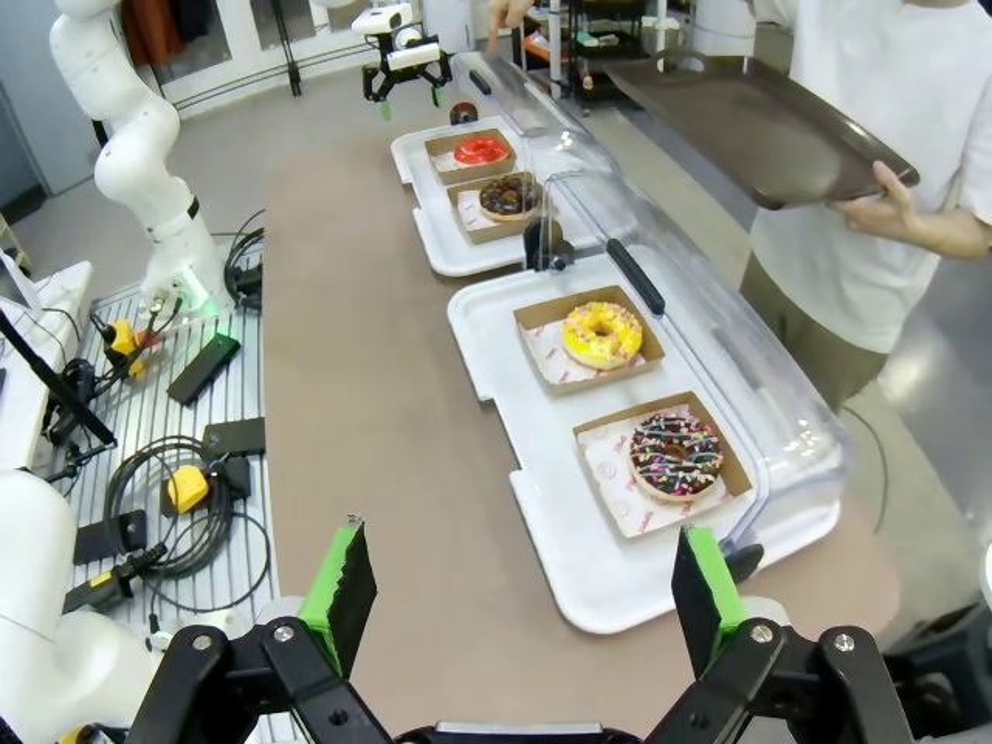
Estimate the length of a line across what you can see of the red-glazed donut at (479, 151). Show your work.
Actual size: about 9.3 cm
Edges: (456, 150), (509, 150)
Apparent size = 509 - 456 = 53 px
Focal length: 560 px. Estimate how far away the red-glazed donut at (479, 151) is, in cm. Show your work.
Distance from the camera = focal length * actual size / apparent size = 560 * 9.3 / 53 = 98.3 cm
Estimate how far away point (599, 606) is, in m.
0.47
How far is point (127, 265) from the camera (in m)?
2.39
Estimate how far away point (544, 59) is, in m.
3.19
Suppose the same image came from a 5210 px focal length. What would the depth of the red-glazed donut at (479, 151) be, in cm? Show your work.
Distance from the camera = focal length * actual size / apparent size = 5210 * 9.3 / 53 = 914.2 cm
